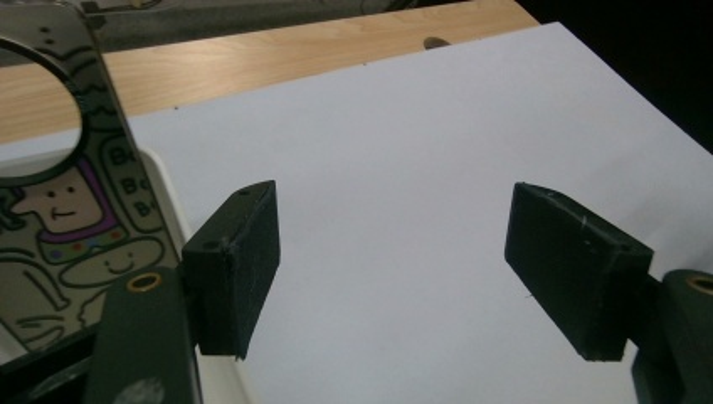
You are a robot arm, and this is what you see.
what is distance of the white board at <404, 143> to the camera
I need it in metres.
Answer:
Approximately 0.358 metres.
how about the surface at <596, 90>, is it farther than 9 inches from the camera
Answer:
Yes.
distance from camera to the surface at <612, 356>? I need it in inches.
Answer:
Approximately 3.0 inches.
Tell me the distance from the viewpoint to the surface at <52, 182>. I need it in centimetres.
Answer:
Approximately 15.0 centimetres.
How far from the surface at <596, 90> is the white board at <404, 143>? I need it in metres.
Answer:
Approximately 0.342 metres.
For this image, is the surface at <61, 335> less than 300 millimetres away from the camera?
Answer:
Yes.
